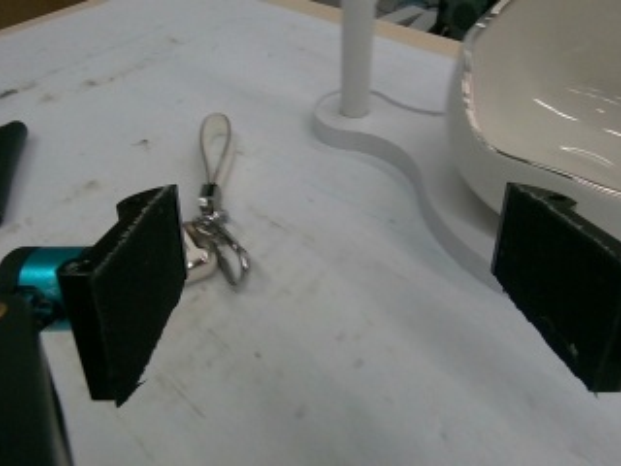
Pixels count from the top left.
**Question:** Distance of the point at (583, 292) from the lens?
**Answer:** 82 mm.

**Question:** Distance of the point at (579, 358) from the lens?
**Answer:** 83 mm.

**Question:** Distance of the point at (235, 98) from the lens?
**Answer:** 339 mm.

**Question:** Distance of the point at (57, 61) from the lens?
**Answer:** 406 mm.

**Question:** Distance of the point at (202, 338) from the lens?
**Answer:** 191 mm.

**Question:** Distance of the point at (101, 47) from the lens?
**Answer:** 425 mm.

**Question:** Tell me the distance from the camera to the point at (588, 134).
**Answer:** 220 mm.

